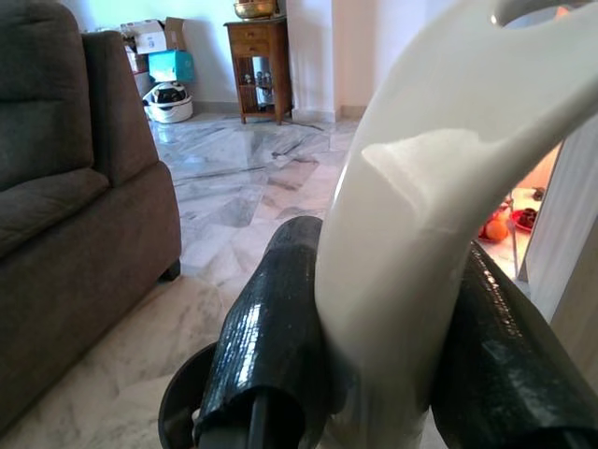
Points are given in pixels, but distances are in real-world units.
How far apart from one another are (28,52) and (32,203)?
0.344 meters

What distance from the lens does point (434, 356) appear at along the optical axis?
0.199 feet

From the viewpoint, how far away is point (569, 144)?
100.1 cm

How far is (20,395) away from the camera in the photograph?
0.892 m

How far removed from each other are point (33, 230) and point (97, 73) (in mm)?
426

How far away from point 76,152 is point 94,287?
0.357 meters

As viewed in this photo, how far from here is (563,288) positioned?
2.783 feet

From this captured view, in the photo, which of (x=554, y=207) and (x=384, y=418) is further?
(x=554, y=207)

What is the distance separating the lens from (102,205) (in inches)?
39.59

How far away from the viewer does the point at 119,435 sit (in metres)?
0.929

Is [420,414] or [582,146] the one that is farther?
[582,146]

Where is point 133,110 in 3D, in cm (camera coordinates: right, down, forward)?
(-46.5, -30.3, 106.6)

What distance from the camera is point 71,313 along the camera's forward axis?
3.165ft

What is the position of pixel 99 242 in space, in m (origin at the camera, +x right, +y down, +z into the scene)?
(-0.528, 0.064, 1.005)

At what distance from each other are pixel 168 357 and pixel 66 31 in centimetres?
89.8

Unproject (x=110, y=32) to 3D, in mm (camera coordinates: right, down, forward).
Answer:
(-480, -476, 968)

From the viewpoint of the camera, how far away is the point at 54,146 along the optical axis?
36.96 inches

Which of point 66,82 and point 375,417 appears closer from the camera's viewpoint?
point 375,417

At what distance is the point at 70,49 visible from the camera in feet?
2.993

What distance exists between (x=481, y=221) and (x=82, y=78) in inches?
43.40

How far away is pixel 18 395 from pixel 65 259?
1.065ft
